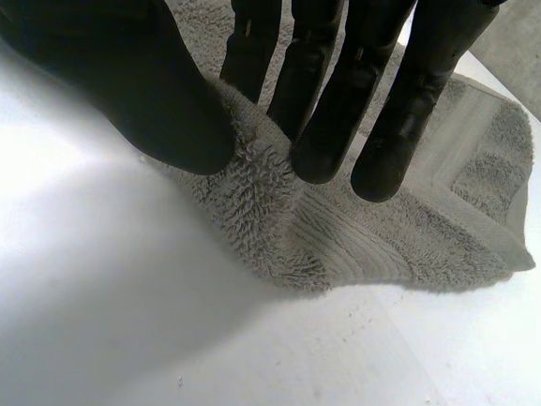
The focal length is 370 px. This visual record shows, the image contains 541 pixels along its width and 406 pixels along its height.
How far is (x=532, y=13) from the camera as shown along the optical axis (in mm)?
538

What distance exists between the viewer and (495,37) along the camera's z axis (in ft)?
1.893

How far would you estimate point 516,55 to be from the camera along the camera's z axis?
56.3cm

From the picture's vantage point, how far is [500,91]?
0.562 meters

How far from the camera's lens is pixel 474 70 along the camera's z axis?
569 mm
